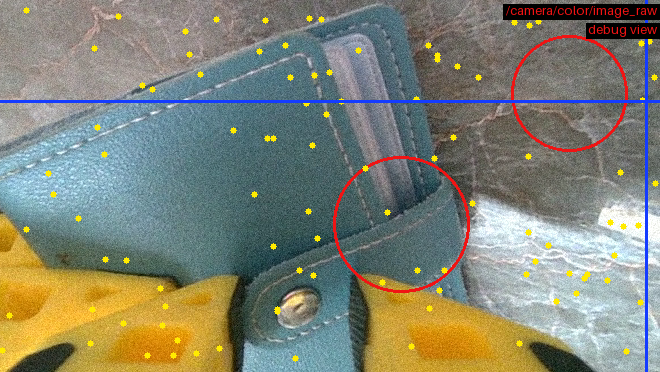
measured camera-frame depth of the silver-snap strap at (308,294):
9 centimetres.
